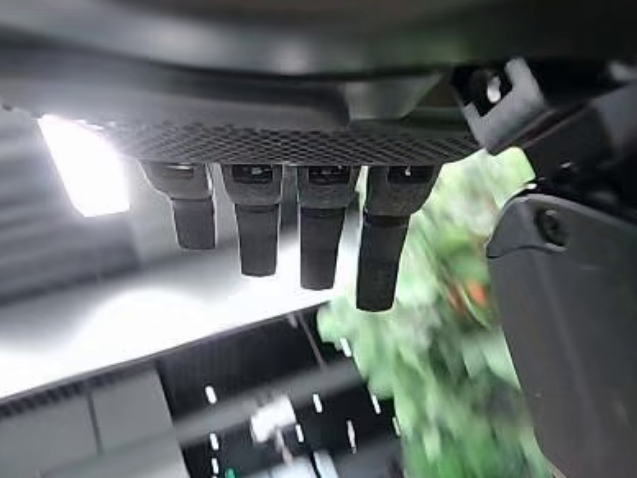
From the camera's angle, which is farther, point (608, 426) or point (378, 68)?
point (608, 426)

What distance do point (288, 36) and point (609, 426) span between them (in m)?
0.070

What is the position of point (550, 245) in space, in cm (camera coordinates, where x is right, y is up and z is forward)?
(3.0, -0.1, 6.7)

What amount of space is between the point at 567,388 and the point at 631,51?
48 millimetres

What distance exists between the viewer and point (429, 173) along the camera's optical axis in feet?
0.419

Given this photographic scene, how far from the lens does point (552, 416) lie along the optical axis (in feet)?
0.275

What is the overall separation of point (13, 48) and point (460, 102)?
0.167 feet

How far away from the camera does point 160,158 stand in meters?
0.097

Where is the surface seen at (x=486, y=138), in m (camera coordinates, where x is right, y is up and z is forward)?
(0.021, 0.012, 0.066)

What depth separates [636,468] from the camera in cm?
7.6

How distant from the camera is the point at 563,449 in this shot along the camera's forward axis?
3.40 inches

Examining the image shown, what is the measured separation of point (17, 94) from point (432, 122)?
56 millimetres

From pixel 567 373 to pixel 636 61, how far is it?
43 mm

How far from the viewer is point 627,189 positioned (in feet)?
0.195

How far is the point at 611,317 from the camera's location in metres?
0.064

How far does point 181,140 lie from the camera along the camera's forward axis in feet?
0.285

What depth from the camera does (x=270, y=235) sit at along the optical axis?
0.175 meters

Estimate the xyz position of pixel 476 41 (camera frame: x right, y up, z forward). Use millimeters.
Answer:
(15, 18, 52)

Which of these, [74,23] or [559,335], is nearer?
[74,23]

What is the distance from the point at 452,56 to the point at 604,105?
17mm
